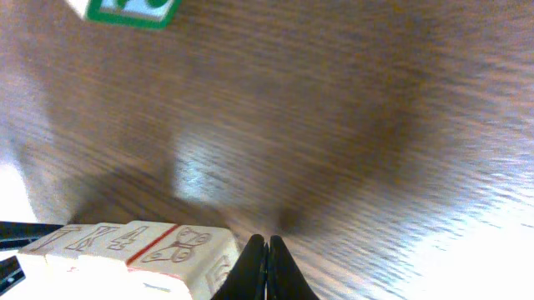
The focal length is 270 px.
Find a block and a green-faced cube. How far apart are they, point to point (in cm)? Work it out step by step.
Block: at (180, 267), depth: about 9.1 cm
Green-faced cube: at (147, 13), depth: about 8.4 cm
Difference across the image: about 8.3 cm
Depth difference = 9.1 - 8.4 = 0.7 cm
Straight-line distance = sqrt(difference across the image^2 + depth difference^2) = sqrt(8.3^2 + 0.7^2) = 8.3 cm
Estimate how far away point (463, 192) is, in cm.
7.3
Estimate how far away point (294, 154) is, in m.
0.091
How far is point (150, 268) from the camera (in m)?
0.093
